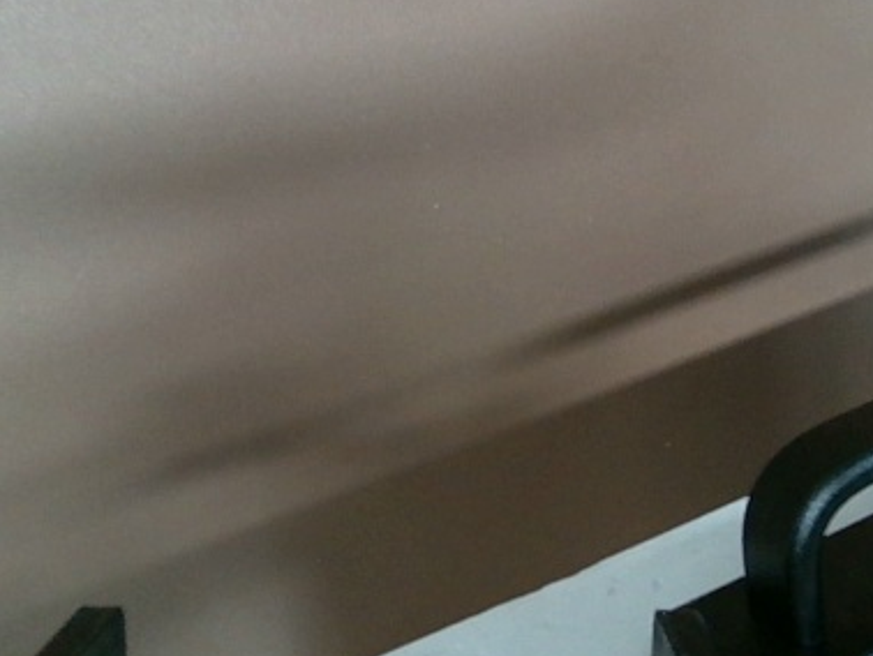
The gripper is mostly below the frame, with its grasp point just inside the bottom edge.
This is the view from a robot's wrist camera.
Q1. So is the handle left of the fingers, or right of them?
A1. right

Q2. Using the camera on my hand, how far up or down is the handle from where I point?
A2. up 0.034 metres

